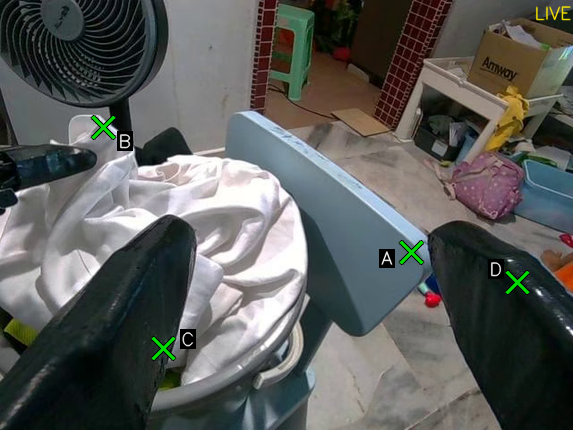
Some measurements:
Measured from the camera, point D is 6.8 cm away.
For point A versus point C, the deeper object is point A.
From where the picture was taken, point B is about 32.6 cm away.
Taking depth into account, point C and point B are 30.2 cm apart.
